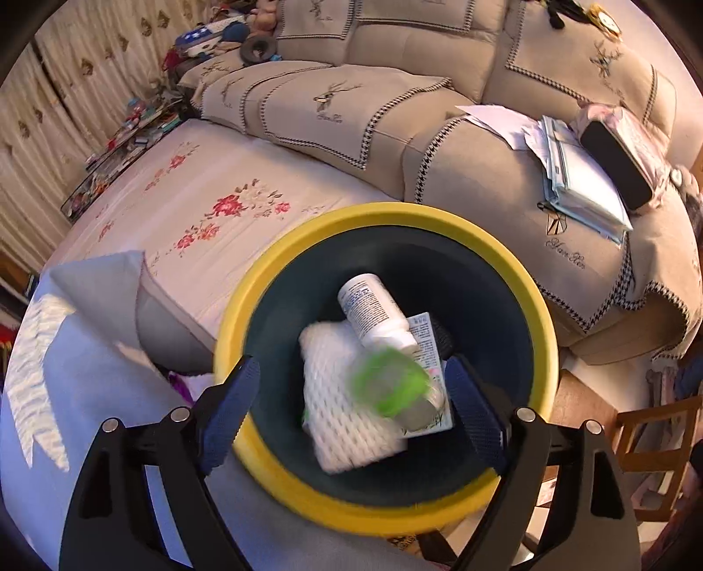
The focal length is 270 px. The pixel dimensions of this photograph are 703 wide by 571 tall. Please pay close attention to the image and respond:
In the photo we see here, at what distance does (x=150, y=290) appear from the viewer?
0.982 ft

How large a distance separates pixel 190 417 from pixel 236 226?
0.905m

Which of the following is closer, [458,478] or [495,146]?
[458,478]

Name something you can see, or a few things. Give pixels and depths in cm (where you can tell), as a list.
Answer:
- white foam net [347, 417]
- white pill bottle [374, 312]: 23.1 cm
- printed card [429, 347]: 23.5 cm
- green-capped bottle [396, 387]: 19.1 cm
- bin [281, 264]: 19.6 cm

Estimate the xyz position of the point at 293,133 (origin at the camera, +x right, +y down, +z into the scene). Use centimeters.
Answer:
(-20.7, -58.3, 88.0)

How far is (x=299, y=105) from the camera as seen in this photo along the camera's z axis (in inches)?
30.62

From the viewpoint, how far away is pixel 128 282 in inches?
9.59

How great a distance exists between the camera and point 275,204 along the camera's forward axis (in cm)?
89.1

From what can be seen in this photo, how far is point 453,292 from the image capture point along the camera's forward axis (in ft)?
0.752

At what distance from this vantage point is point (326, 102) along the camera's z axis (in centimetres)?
72.4

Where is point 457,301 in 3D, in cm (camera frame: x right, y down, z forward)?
(9.8, 1.1, 23.1)

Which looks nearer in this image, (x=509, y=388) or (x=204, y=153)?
(x=509, y=388)

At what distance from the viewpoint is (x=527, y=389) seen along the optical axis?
15.2cm

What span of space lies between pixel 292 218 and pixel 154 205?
796mm

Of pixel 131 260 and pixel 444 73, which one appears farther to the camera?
pixel 444 73

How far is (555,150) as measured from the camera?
0.443 metres

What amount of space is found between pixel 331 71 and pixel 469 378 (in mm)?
1226

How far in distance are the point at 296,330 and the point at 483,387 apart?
0.171 metres
